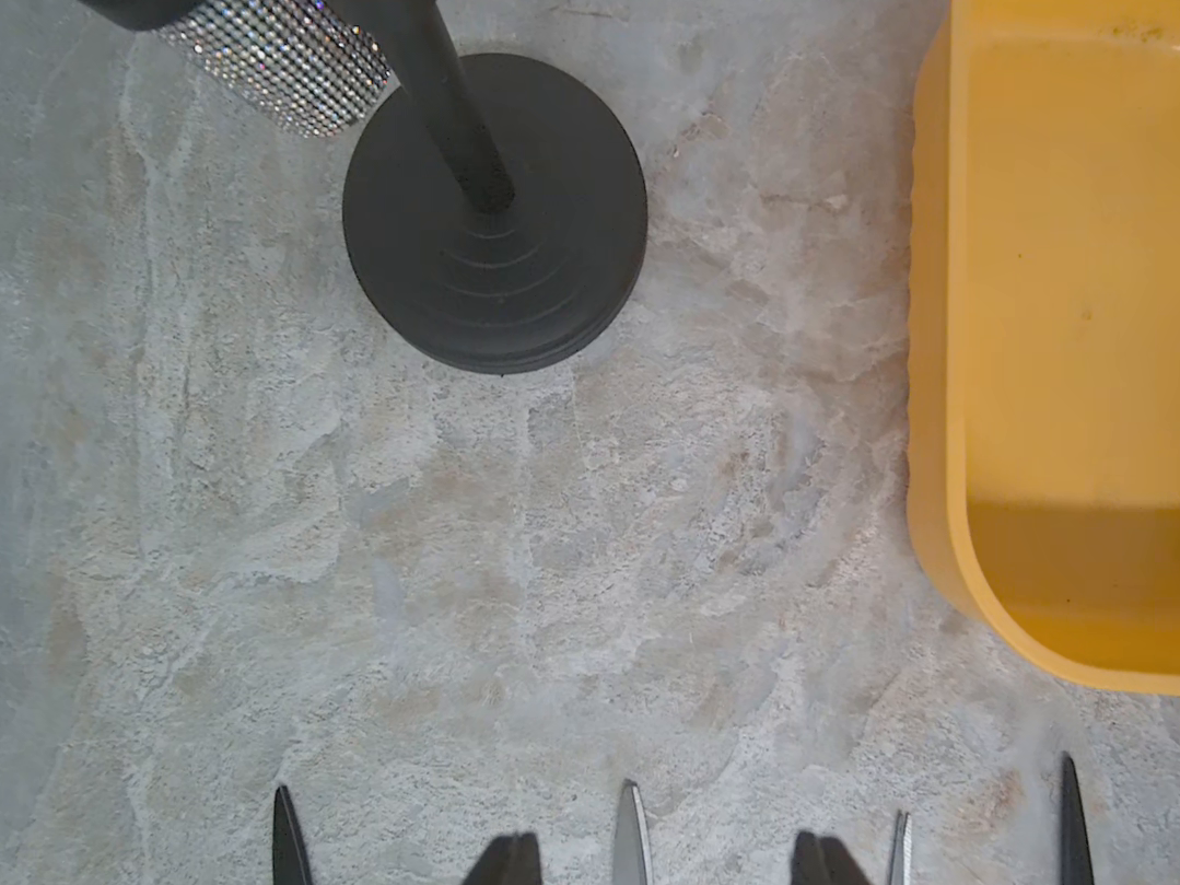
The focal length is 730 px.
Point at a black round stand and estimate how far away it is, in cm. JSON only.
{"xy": [506, 288], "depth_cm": 25.4}
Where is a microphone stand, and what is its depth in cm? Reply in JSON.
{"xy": [492, 187], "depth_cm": 23.8}
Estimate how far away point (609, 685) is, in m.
0.258
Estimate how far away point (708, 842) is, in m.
0.255
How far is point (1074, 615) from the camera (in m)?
0.265
